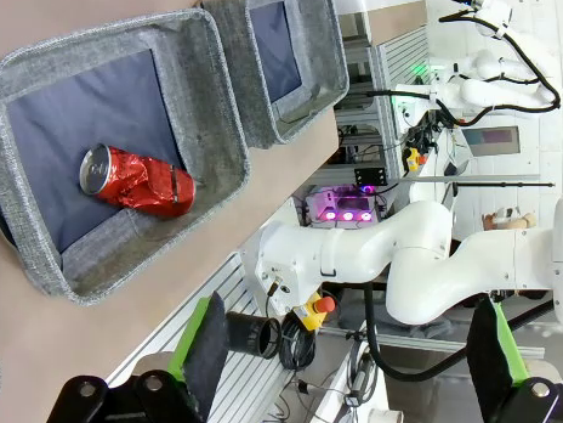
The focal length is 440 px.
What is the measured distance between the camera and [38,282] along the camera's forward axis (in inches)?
15.34

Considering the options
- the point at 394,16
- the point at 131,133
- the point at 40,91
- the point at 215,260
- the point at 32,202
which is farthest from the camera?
the point at 394,16

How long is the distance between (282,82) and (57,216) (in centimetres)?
46.6

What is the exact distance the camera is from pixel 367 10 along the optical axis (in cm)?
141.1

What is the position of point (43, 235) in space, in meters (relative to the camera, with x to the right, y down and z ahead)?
(-0.210, 0.021, 0.349)

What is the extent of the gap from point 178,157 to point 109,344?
0.845ft

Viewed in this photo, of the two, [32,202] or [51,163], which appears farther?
[51,163]

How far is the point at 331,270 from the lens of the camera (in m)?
0.91

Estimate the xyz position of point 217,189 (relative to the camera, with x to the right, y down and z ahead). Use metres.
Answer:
(-0.082, -0.029, 0.564)

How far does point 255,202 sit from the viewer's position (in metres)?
0.82

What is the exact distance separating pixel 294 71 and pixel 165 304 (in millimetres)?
468

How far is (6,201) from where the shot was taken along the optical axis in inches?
13.46

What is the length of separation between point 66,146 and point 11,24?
0.15 meters

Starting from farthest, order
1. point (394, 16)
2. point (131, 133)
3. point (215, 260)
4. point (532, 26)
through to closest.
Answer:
point (532, 26) > point (394, 16) > point (215, 260) > point (131, 133)

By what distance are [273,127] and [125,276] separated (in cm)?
29.6

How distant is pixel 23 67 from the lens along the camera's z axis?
1.221ft

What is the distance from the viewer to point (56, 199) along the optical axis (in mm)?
439

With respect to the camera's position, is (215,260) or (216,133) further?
(215,260)

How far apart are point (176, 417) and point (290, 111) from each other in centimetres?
71.3

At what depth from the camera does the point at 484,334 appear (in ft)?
0.41

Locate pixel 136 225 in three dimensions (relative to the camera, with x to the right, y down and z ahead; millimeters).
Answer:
(-177, 17, 518)

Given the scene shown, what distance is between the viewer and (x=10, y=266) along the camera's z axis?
0.38 m

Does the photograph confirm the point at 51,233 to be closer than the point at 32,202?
No
